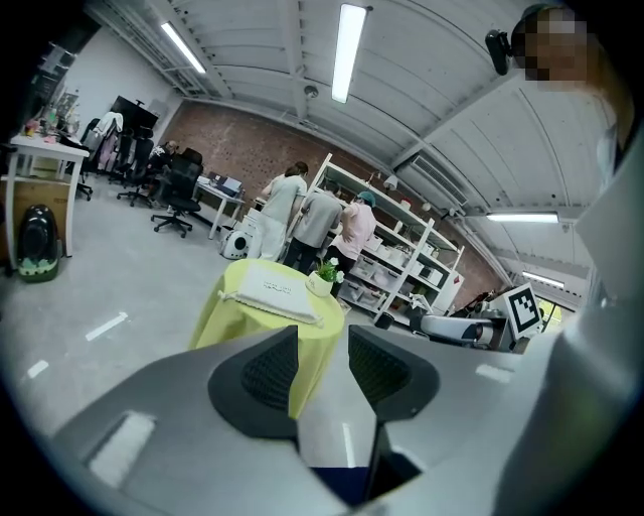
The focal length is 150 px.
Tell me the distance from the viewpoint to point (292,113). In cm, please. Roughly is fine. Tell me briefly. The range from the camera to point (292,113) is 239 cm.
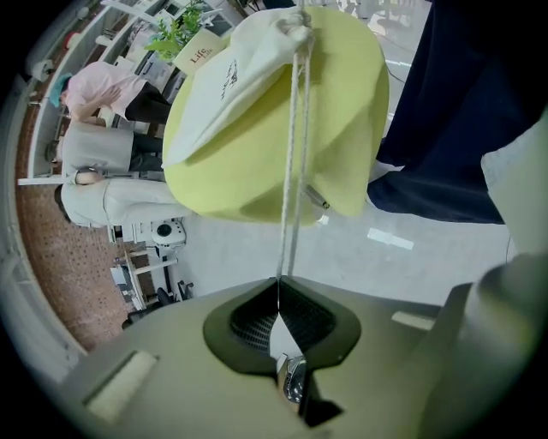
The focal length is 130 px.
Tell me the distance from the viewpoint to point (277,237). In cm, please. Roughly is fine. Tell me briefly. The range from the camera to point (277,237) is 89 cm.
